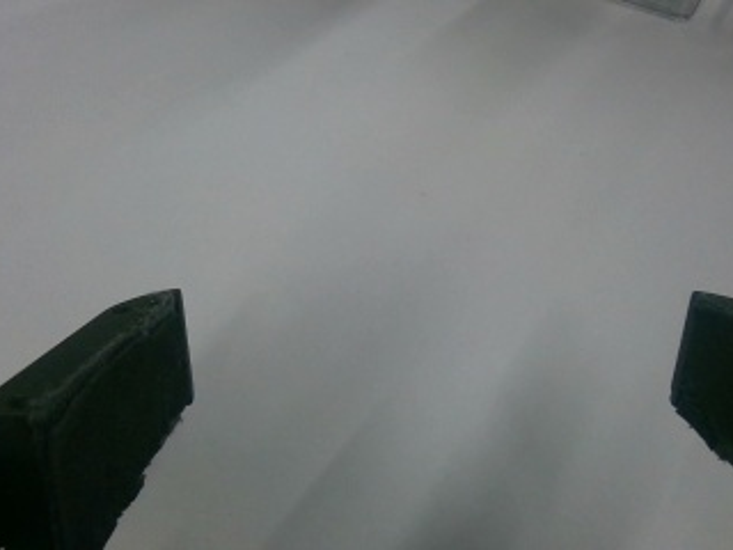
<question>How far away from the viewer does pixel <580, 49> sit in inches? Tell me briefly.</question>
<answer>Somewhere near 10.2in.</answer>
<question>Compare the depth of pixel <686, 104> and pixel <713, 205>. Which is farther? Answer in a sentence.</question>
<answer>Pixel <686, 104> is further away.</answer>
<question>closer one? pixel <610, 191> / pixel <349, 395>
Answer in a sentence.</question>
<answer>That would be pixel <349, 395>.</answer>
